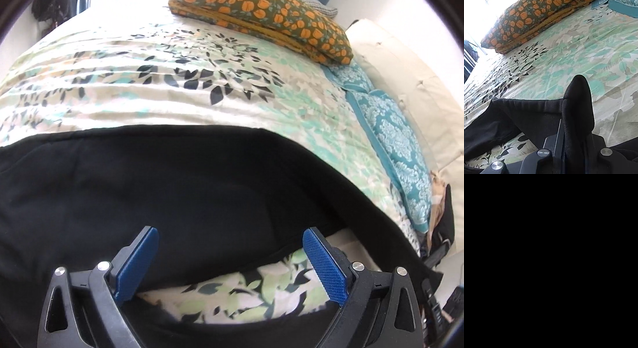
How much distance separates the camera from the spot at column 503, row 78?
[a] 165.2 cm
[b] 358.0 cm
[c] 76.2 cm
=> [c]
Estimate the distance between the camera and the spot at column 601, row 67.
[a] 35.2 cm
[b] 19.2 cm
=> [a]
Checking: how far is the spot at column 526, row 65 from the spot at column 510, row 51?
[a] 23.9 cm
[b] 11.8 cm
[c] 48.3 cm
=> [c]
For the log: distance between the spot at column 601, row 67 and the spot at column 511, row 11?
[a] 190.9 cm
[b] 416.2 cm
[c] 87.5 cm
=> [c]
